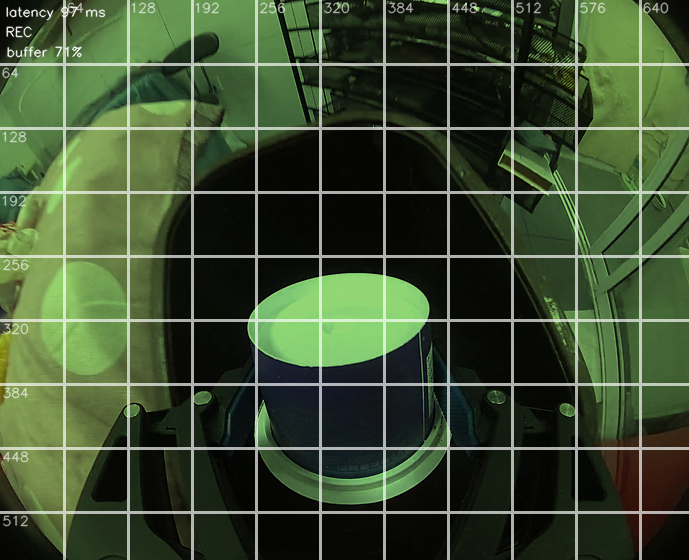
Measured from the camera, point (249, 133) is 1.179 metres away.
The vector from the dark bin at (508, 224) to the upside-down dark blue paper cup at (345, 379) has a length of 0.116 metres.
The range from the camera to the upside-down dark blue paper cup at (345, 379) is 0.065 metres.
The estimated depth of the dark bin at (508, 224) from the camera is 0.121 metres.
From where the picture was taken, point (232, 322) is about 0.208 metres away.
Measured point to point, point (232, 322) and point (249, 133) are 1.329 metres apart.
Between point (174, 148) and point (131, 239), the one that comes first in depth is point (131, 239).
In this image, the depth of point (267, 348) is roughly 0.073 metres.
